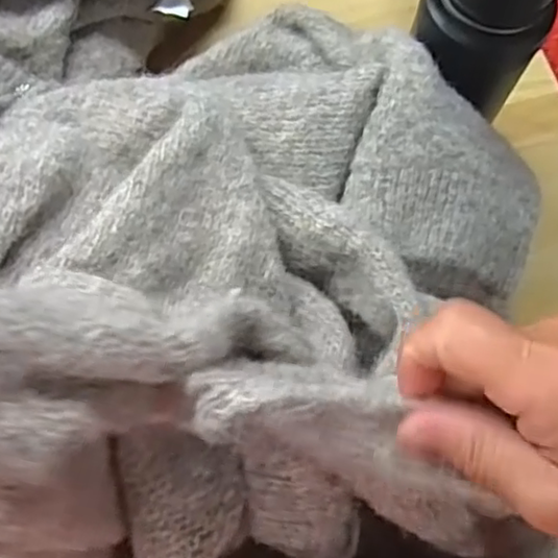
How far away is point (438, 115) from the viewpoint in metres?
0.415

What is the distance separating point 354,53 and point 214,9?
210mm

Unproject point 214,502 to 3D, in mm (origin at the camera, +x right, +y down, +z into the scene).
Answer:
(-27, 92, 292)

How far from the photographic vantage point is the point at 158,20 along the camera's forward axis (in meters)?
0.576

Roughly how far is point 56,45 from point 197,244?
0.246 meters

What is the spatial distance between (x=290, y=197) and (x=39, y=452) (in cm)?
22.2

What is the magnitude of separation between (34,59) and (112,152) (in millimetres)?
151

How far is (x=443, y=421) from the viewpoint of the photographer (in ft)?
0.736

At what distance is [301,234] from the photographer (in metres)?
0.390

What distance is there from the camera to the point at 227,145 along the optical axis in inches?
15.19

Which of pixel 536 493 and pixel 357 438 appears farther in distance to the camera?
pixel 357 438

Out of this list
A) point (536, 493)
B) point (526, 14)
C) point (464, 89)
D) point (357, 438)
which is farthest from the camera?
point (464, 89)

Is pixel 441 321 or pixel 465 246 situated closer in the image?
pixel 441 321

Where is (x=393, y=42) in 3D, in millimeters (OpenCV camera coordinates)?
(74, -152, 431)

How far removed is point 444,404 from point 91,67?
42.0cm

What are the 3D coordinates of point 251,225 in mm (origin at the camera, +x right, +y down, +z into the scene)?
(-15, -30, 377)

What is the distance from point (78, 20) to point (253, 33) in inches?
5.61

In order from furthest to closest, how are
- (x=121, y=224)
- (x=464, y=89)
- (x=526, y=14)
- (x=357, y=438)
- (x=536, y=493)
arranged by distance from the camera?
(x=464, y=89), (x=526, y=14), (x=121, y=224), (x=357, y=438), (x=536, y=493)

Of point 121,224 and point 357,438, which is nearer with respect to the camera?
point 357,438

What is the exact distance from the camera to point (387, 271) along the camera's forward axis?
0.368 m

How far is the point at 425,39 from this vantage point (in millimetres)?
437

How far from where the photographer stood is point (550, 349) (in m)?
0.201

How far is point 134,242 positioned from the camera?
34.5cm
